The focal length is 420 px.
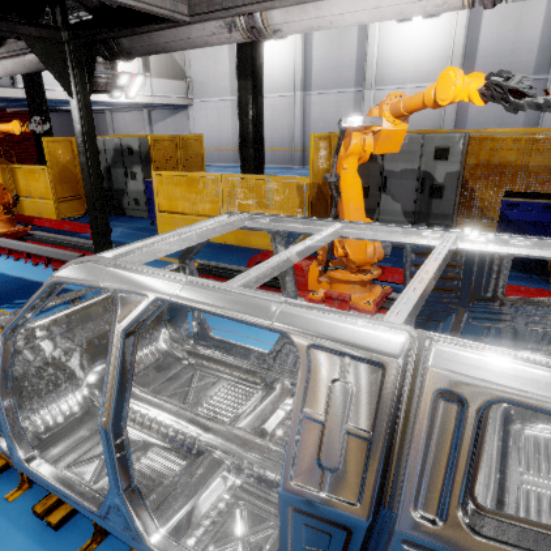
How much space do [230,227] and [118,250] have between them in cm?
76

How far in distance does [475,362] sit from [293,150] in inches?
993

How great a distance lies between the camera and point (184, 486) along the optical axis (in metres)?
2.44

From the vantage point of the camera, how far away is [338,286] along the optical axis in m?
5.03

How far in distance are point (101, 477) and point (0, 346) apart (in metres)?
1.06

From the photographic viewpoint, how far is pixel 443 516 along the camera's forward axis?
43.3 inches

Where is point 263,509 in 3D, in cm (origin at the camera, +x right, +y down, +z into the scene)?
(-8, 137, 239)

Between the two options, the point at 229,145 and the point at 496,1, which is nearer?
the point at 496,1

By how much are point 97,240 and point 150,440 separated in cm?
364

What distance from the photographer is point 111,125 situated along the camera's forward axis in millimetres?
31768

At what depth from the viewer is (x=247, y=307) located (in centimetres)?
144

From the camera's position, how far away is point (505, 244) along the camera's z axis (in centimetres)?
221

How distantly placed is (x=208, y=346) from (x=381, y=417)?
2820mm

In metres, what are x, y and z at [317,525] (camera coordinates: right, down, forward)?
(0.13, 0.78, 1.28)

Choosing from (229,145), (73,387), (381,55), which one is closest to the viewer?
(73,387)

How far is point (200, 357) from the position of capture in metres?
3.83

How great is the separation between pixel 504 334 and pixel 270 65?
2520cm

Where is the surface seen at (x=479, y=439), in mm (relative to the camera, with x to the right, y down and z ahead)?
(537, 436, 1127)

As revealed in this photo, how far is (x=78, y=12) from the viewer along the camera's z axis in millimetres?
25254

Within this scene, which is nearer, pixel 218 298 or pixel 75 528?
pixel 218 298

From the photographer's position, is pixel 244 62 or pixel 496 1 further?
pixel 244 62

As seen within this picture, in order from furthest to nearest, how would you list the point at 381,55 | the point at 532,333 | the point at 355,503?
the point at 381,55
the point at 532,333
the point at 355,503

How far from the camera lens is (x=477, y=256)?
240 cm
